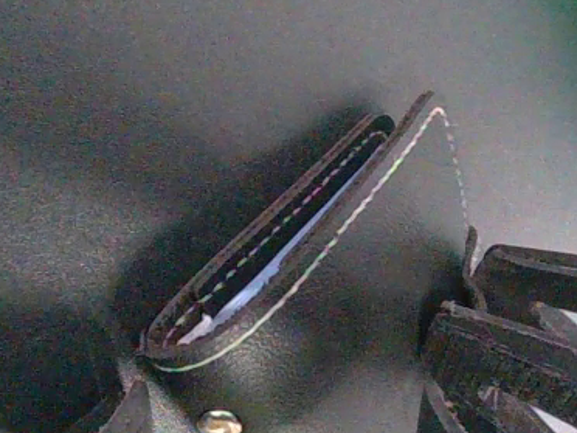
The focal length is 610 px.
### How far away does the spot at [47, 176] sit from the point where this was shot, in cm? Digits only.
8.3

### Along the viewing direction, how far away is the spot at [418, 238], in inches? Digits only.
4.8

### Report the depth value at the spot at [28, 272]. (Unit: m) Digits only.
0.083

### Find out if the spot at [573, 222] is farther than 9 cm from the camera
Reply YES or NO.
YES

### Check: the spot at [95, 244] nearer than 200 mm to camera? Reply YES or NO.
YES

